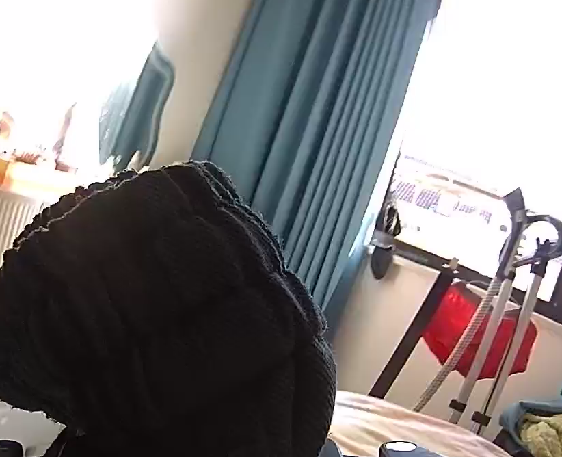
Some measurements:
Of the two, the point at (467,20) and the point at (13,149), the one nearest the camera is the point at (13,149).
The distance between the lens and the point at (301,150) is two hundred nine centimetres.
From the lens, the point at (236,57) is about two hundred twenty-three centimetres away.
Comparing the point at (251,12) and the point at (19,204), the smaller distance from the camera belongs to the point at (19,204).
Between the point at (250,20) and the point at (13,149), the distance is one hundred forty-six centimetres.
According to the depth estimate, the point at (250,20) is two hundred twenty-three centimetres from the camera.
